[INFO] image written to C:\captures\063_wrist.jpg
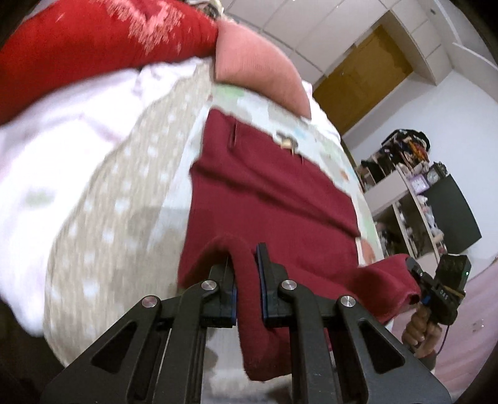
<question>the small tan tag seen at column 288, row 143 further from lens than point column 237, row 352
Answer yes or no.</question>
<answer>yes</answer>
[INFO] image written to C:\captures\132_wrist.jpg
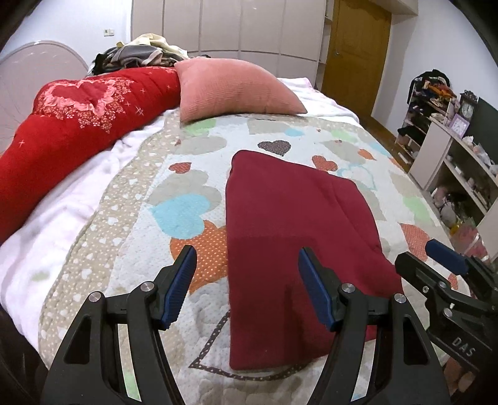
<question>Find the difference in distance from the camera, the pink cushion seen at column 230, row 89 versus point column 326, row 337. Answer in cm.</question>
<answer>The gap is 36.3 centimeters.</answer>
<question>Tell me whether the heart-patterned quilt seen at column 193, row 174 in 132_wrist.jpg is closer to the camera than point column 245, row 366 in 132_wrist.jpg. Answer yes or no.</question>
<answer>no</answer>
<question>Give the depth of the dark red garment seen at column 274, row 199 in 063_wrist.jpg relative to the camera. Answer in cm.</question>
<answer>Estimated at 29.8 centimeters.</answer>
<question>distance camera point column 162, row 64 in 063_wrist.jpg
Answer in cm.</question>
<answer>About 37.0 centimeters.</answer>
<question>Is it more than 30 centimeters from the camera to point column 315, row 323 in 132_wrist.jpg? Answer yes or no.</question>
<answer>no</answer>
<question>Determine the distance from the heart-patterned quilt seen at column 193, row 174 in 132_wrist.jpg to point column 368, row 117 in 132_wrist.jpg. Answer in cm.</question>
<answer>About 338.6 centimeters apart.</answer>
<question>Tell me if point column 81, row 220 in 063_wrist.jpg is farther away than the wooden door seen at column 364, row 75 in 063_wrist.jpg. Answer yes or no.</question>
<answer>no</answer>
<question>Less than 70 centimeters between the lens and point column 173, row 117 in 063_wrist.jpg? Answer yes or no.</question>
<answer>yes</answer>
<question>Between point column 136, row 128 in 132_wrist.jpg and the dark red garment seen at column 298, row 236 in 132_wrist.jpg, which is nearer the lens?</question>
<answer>The closer one is the dark red garment seen at column 298, row 236 in 132_wrist.jpg.</answer>
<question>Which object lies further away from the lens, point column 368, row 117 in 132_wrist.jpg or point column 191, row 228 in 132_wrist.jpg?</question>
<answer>Point column 368, row 117 in 132_wrist.jpg is more distant.</answer>
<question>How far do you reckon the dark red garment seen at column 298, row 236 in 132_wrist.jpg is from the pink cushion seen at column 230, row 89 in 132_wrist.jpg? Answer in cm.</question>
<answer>Roughly 47.1 centimeters.</answer>
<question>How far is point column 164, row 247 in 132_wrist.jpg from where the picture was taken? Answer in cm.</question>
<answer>Depth: 22.4 centimeters.</answer>
